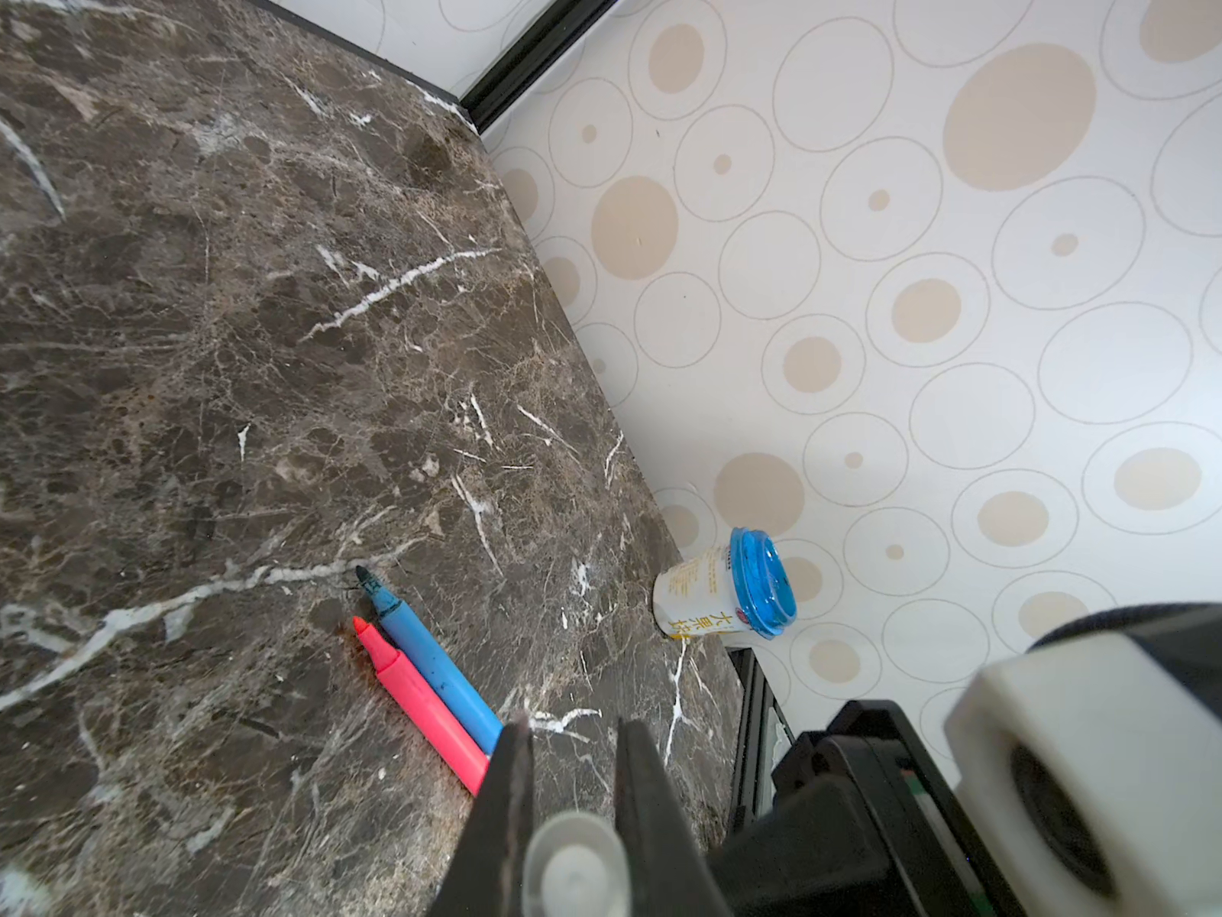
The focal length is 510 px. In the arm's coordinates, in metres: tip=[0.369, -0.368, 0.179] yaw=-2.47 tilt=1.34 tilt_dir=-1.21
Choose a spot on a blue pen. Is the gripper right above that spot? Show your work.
Blue pen: at (405, 628)
Spot straight below the gripper: (184, 832)
Gap right in the image ≈ 0.059 m
Gap up in the image ≈ 0.084 m
Image right, in the arm's axes = (cos(yaw), sin(yaw)) = (cos(-2.47), sin(-2.47)) = (-0.783, -0.622)
Image up, in the arm's axes = (-sin(yaw), cos(yaw)) = (0.622, -0.783)
Move = gap right · image right + gap up · image up = 0.059 · (-0.783, -0.622) + 0.084 · (0.622, -0.783) = (0.006, -0.102) m
New position = tip + move = (0.369, -0.368) + (0.006, -0.102) = (0.375, -0.470) m
Distance to move = √(0.006² + (-0.102)²) = 0.102 m
Lined up (within 0.02 m)? 0.102 ≥ 0.02, so no
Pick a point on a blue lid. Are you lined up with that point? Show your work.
Blue lid: at (762, 584)
Spot straight below the gripper: (184, 832)
Gap right in the image ≈ 0.337 m
Gap up in the image ≈ 0.189 m
Image right, in the arm's axes = (cos(yaw), sin(yaw)) = (cos(-2.47), sin(-2.47)) = (-0.783, -0.622)
Image up, in the arm's axes = (-sin(yaw), cos(yaw)) = (0.622, -0.783)
Move = gap right · image right + gap up · image up = 0.337 · (-0.783, -0.622) + 0.189 · (0.622, -0.783) = (-0.146, -0.358) m
New position = tip + move = (0.369, -0.368) + (-0.146, -0.358) = (0.223, -0.726) m
Distance to move = √((-0.146)² + (-0.358)²) = 0.387 m
Lined up (within 0.02 m)? 0.387 ≥ 0.02, so no
